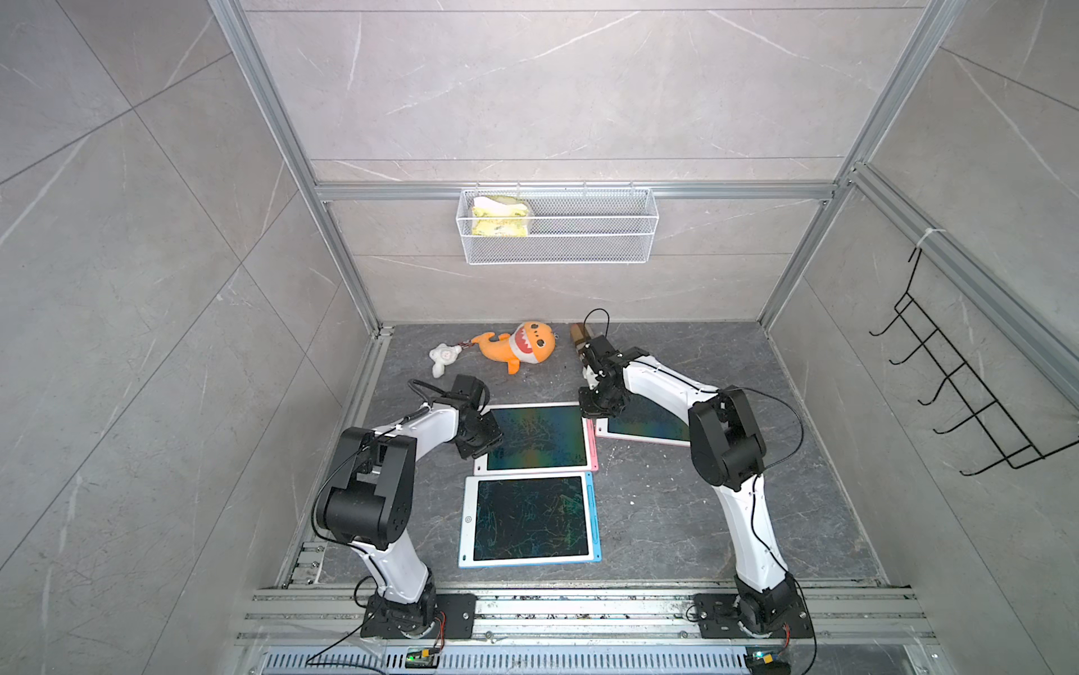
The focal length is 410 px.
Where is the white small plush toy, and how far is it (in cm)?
(442, 356), 110.0 cm
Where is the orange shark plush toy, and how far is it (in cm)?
(530, 342), 107.1 cm
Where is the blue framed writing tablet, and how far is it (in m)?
(512, 520), 0.860 m
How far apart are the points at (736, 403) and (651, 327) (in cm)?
64.2
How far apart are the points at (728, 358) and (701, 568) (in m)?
0.575
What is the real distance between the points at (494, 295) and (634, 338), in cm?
42.6
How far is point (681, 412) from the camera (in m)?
0.642
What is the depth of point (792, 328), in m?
1.150
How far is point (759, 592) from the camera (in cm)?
64.3
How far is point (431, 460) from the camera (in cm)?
95.2
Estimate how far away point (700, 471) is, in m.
0.627
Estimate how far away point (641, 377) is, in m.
0.715
